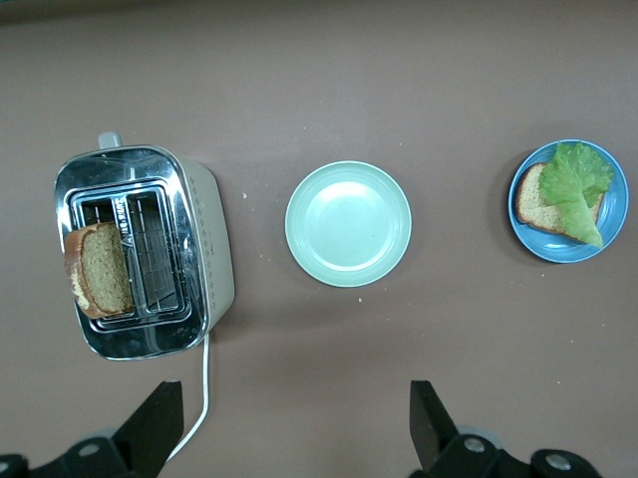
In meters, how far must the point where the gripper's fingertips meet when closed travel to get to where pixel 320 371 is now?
0.508

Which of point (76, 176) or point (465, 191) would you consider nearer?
point (76, 176)

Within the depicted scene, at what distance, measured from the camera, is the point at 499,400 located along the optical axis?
0.663 metres

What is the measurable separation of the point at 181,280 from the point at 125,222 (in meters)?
0.091

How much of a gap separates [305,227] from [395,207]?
146 mm

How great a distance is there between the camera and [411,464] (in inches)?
26.32

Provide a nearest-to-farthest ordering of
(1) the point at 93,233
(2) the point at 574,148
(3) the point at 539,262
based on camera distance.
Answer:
(1) the point at 93,233, (2) the point at 574,148, (3) the point at 539,262

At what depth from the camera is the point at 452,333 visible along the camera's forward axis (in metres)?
0.650

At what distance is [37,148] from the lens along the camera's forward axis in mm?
604

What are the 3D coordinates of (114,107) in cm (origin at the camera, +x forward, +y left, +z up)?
(60.2, 32.7, 21.5)

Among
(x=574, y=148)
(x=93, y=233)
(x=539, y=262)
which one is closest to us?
(x=93, y=233)

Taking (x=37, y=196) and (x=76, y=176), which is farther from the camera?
(x=37, y=196)

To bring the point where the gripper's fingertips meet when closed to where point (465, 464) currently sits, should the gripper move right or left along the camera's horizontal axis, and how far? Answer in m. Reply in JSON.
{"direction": "right", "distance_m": 0.046}

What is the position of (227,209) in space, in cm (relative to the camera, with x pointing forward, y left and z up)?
(62.1, 15.2, 5.4)

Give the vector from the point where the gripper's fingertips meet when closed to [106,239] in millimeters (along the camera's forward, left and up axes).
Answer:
(276, 237, 67)

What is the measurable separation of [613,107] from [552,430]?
0.559 m

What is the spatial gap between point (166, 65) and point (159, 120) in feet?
0.286

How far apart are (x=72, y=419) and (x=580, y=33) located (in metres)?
1.048

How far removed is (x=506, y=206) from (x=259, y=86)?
0.446 m

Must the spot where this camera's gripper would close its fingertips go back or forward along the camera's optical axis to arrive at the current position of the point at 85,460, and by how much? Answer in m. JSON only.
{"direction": "back", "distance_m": 0.065}

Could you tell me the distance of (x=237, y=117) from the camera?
61.0 cm

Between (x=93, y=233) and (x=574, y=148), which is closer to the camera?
(x=93, y=233)

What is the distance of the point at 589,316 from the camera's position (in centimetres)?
65.6

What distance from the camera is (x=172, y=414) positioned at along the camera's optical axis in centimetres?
14.2

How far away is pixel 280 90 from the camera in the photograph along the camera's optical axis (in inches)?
23.94

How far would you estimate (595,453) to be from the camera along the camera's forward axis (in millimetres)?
678

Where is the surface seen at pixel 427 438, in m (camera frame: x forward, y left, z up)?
(0.123, -0.034, -0.063)
